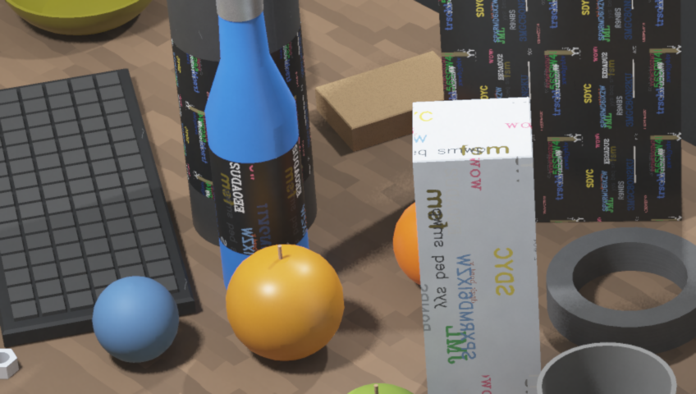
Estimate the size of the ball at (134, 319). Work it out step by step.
Actual size ~ 5.6 cm
Opposite edges: (116, 357), (154, 281)
Apparent size = sqrt((154 - 116)**2 + (357 - 281)**2) = 85 px
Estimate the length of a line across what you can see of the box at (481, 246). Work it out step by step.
Actual size ~ 7.0 cm
Opposite edges: (418, 249), (535, 245)
Apparent size = sqrt((535 - 418)**2 + (249 - 245)**2) = 117 px
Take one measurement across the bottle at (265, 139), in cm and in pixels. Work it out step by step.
Actual size ~ 5.9 cm
Opposite edges: (208, 146), (298, 136)
Apparent size = sqrt((298 - 208)**2 + (146 - 136)**2) = 91 px
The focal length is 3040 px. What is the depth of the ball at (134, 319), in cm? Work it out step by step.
Depth = focal length * actual size / apparent size = 3040 * 5.6 / 85 = 200.3 cm
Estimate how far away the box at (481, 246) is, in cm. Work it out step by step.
Depth = focal length * actual size / apparent size = 3040 * 7.0 / 117 = 181.9 cm
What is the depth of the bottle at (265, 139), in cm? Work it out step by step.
Depth = focal length * actual size / apparent size = 3040 * 5.9 / 91 = 197.1 cm
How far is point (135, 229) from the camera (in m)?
2.103
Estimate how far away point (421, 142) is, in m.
1.815
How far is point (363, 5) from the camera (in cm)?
235.3
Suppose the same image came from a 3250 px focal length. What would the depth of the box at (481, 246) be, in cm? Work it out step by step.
Depth = focal length * actual size / apparent size = 3250 * 7.0 / 117 = 194.4 cm
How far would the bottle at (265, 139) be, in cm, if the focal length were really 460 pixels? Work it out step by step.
Depth = focal length * actual size / apparent size = 460 * 5.9 / 91 = 29.8 cm
